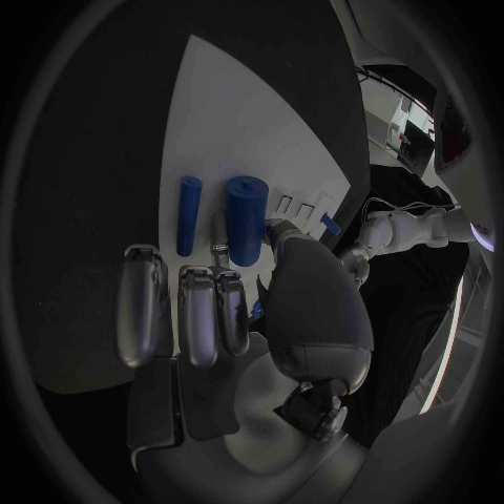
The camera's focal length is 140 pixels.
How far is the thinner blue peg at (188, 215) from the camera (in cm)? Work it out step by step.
Physical size: about 4.8 cm
Opposite edges: (184, 256), (192, 176)
Apparent size = sqrt((192 - 184)^2 + (256 - 176)^2) = 80 px
Distance from the camera = focal length * physical size / apparent size = 140 * 4.8 / 80 = 8.4 cm
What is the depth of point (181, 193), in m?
0.079
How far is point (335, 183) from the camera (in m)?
0.230
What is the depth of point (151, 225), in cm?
8.9
